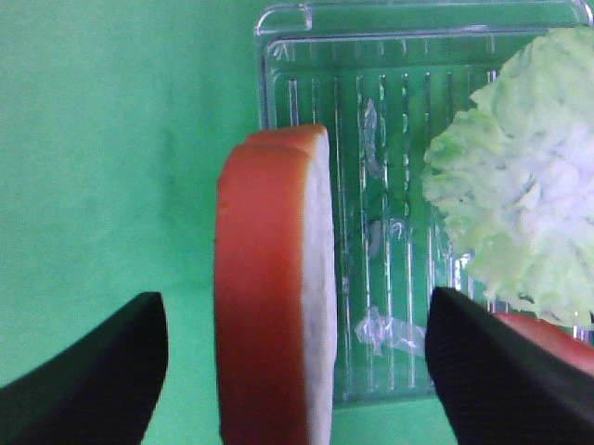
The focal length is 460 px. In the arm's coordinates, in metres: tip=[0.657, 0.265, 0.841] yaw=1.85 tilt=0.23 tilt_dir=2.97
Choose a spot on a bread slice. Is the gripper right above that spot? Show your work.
Bread slice: at (274, 278)
Where the gripper would land: (295, 322)
Offset right in the image ≈ -0.008 m
Offset up in the image ≈ 0.021 m
Image right, in the arm's axes = (cos(yaw), sin(yaw)) = (cos(1.85), sin(1.85)) = (-0.276, 0.961)
Image up, in the arm's axes = (-sin(yaw), cos(yaw)) = (-0.961, -0.276)
Move = offset right × image right + offset up × image up = -0.008 × (-0.276, 0.961) + 0.021 × (-0.961, -0.276) = (-0.018, -0.013) m
Target = tip + move = (0.657, 0.265) + (-0.018, -0.013) = (0.639, 0.252) m
Distance to move = √((-0.018)² + (-0.013)²) = 0.022 m
Lined up (within 0.02 m)? 0.022 ≥ 0.02, so no
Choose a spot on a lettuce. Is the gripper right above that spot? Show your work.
Lettuce: at (520, 176)
Where the gripper would land: (295, 322)
Offset right in the image ≈ 0.099 m
Offset up in the image ≈ 0.033 m
Image right, in the arm's axes = (cos(yaw), sin(yaw)) = (cos(1.85), sin(1.85)) = (-0.276, 0.961)
Image up, in the arm's axes = (-sin(yaw), cos(yaw)) = (-0.961, -0.276)
Move = offset right × image right + offset up × image up = 0.099 × (-0.276, 0.961) + 0.033 × (-0.961, -0.276) = (-0.059, 0.086) m
Target = tip + move = (0.657, 0.265) + (-0.059, 0.086) = (0.598, 0.351) m
Distance to move = √((-0.059)² + 0.086²) = 0.104 m
Lined up (within 0.02 m)? 0.104 ≥ 0.02, so no
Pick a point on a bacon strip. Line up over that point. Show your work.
Bacon strip: at (548, 338)
Where the gripper would land: (295, 322)
Offset right in the image ≈ 0.125 m
Offset up in the image ≈ -0.042 m
Image right, in the arm's axes = (cos(yaw), sin(yaw)) = (cos(1.85), sin(1.85)) = (-0.276, 0.961)
Image up, in the arm's axes = (-sin(yaw), cos(yaw)) = (-0.961, -0.276)
Move = offset right × image right + offset up × image up = 0.125 × (-0.276, 0.961) + (-0.042) × (-0.961, -0.276) = (0.006, 0.132) m
Target = tip + move = (0.657, 0.265) + (0.006, 0.132) = (0.663, 0.397) m
Distance to move = √(0.006² + 0.132²) = 0.132 m
Already lined up (within 0.02 m)? 0.132 ≥ 0.02, so no
